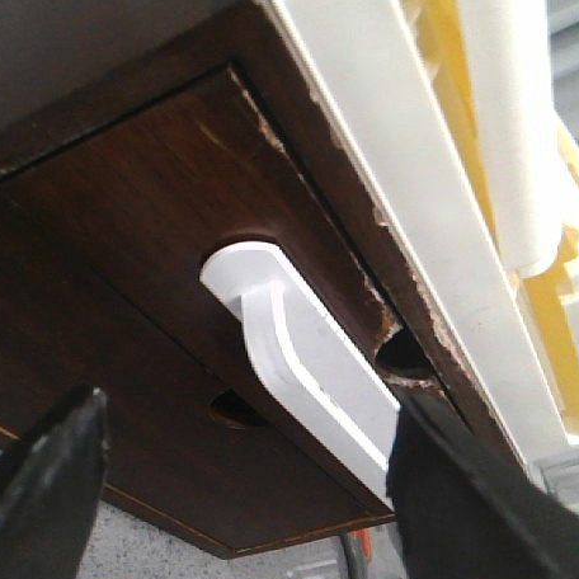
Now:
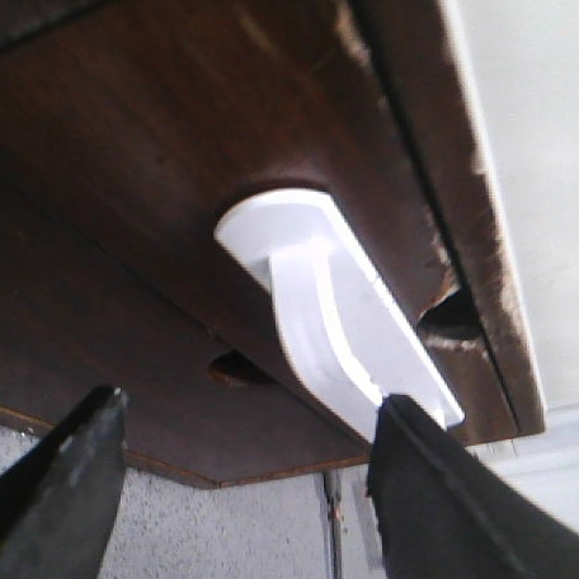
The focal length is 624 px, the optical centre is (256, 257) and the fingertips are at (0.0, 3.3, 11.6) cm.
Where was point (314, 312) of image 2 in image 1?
[270, 330]
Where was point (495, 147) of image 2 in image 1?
[396, 208]
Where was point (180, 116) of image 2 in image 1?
[169, 191]
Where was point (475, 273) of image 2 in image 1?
[405, 310]
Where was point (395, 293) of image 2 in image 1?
[347, 330]
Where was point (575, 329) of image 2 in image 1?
[519, 371]
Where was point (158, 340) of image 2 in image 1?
[167, 379]
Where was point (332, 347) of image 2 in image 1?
[283, 355]
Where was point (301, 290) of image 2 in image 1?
[262, 315]
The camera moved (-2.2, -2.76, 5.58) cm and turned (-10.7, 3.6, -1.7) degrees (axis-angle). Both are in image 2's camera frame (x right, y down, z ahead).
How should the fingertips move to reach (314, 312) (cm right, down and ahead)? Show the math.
Same point in image 1: (270, 330)
Lens distortion: small
Corrected for the turn = (270, 330) rotated by (10.7, -3.6, 1.7) degrees = (230, 213)
Shift in y = 213 - 312 = -99 px
Pixels from centre = 213 - 257 = -44 px
Depth = (focal length * move down - pixels from centre * move ahead) / shift = (624 * (-2.76) - (-44) * 5.58) / (-99) = (-1722.24 - (-245.52)) / (-99) = -1476.72 / (-99) = 14.9 cm
Right of the camera = (x - centre x) * depth / focal length = (314 - 256) * 14.9 / 624 = 1.4 cm
Down from the camera = (y - centre y) * depth / focal length = (312 - 257) * 14.9 / 624 = 1.3 cm
From the fingertips = (right, down, depth) - fingertips = (1.4, 1.3, 14.9) - (0.0, 3.3, 11.6) = (1.4, -2.0, 3.3) cm
Is that point where the fingertips would close? no
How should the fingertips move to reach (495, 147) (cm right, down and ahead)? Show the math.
Same point in image 1: (396, 208)
Lens distortion: small
Corrected for the turn = (396, 208) rotated by (10.7, -3.6, 1.7) degrees = (362, 93)
Shift in x = 362 - 495 = -133 px
Pixels from centre = 362 - 256 = 106 px
Depth = (focal length * move right - pixels from centre * move ahead) / shift = (624 * (-2.2) - 106 * 5.58) / (-133) = (-1372.8 - 591.48) / (-133) = -1964.28 / (-133) = 14.8 cm
Right of the camera = (x - centre x) * depth / focal length = (495 - 256) * 14.8 / 624 = 5.7 cm
Down from the camera = (y - centre y) * depth / focal length = (147 - 257) * 14.8 / 624 = -2.6 cm
From the fingertips = (right, down, depth) - fingertips = (5.7, -2.6, 14.8) - (0.0, 3.3, 11.6) = (5.7, -5.9, 3.2) cm
Is that point where the fingertips would close? no
